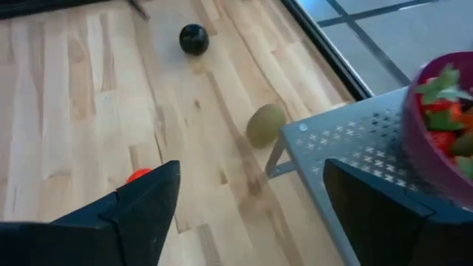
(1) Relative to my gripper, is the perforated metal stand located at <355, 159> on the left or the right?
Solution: Right
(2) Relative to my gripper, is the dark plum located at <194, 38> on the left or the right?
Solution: Left
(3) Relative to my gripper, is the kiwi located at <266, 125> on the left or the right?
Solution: Right
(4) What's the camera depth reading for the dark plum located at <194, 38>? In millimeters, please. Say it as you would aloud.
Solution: Four hundred fifty-five millimetres
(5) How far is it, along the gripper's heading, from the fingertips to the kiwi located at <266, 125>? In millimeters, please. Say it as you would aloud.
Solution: Two hundred forty-seven millimetres
